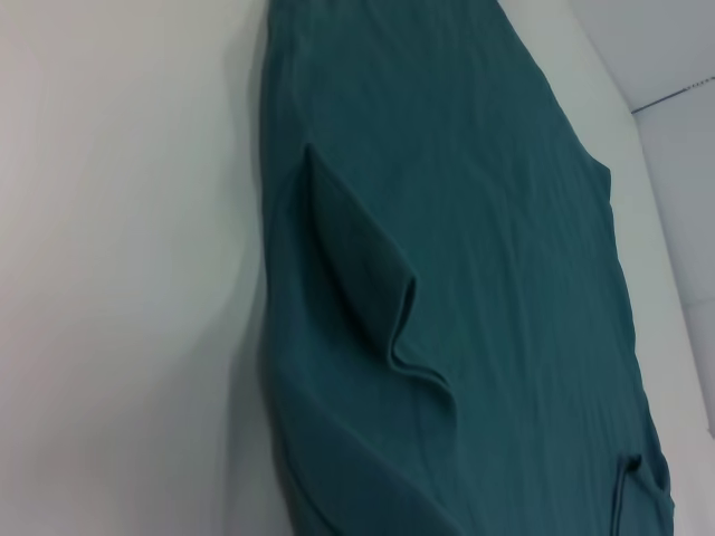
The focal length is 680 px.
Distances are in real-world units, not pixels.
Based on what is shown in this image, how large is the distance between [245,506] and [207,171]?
12.1 cm

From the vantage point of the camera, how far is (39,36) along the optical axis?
0.703ft

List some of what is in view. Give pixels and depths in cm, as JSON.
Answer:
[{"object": "shirt", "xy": [470, 279], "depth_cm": 42.0}]

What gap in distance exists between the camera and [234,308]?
24.6 centimetres

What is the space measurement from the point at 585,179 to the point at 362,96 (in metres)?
0.44

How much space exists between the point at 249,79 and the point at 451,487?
208 mm

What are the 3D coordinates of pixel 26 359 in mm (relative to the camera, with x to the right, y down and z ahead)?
(-84, 23, 178)

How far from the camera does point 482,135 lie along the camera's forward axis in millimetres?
521

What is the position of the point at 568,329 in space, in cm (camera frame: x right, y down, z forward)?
(17.0, 4.5, 53.4)

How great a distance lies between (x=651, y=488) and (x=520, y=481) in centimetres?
23.6

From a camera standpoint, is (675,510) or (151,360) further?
(675,510)

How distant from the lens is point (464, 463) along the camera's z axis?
13.27 inches

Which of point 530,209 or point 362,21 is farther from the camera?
point 530,209

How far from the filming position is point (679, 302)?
3.307 feet

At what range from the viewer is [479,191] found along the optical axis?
479 millimetres

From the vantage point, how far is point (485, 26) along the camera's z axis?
0.61 meters

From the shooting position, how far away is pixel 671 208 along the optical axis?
1086 mm
